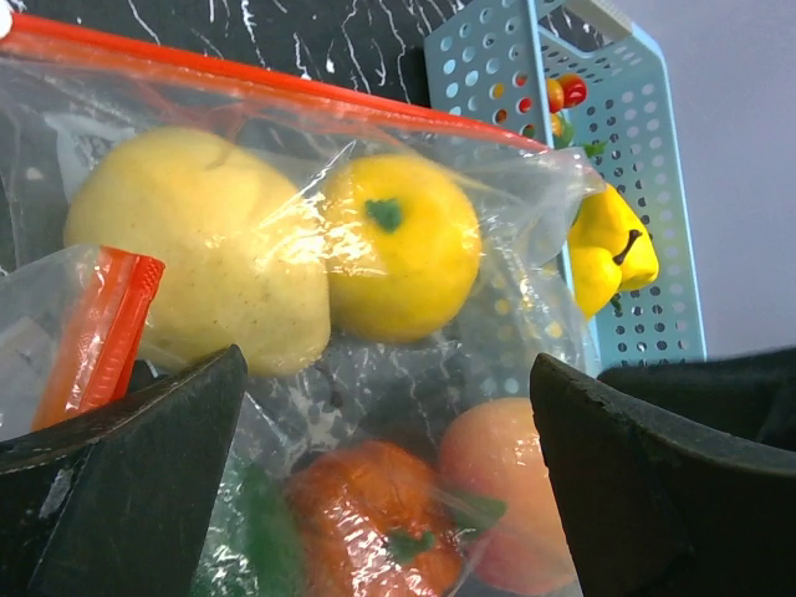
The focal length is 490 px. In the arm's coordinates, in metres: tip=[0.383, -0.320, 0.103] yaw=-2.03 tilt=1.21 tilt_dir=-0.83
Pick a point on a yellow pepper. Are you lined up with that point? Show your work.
Yellow pepper: pixel (601, 254)
Spot straight below the gripper: (249, 371)
Offset right in the image ≈ 0.207 m
Offset up in the image ≈ 0.081 m
Image right, in the arm's axes = (cos(yaw), sin(yaw)) = (cos(-2.03), sin(-2.03)) = (-0.443, -0.896)
Image up, in the arm's axes = (-sin(yaw), cos(yaw)) = (0.896, -0.443)
Move = offset right × image right + offset up × image up = 0.207 × (-0.443, -0.896) + 0.081 × (0.896, -0.443) = (-0.019, -0.221) m
Goal = tip + move = (0.383, -0.320) + (-0.019, -0.221) = (0.364, -0.541) m
Length of the move = √((-0.019)² + (-0.221)²) = 0.222 m
Lined up (within 0.02 m)? 0.222 ≥ 0.02, so no
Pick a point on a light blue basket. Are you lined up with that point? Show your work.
Light blue basket: pixel (493, 44)
Spot straight below the gripper: (249, 371)
Offset right in the image ≈ 0.091 m
Offset up in the image ≈ 0.172 m
Image right, in the arm's axes = (cos(yaw), sin(yaw)) = (cos(-2.03), sin(-2.03)) = (-0.443, -0.896)
Image up, in the arm's axes = (-sin(yaw), cos(yaw)) = (0.896, -0.443)
Move = offset right × image right + offset up × image up = 0.091 × (-0.443, -0.896) + 0.172 × (0.896, -0.443) = (0.114, -0.158) m
Goal = tip + move = (0.383, -0.320) + (0.114, -0.158) = (0.497, -0.478) m
Length of the move = √(0.114² + (-0.158)²) = 0.195 m
Lined up (within 0.02 m)? 0.195 ≥ 0.02, so no
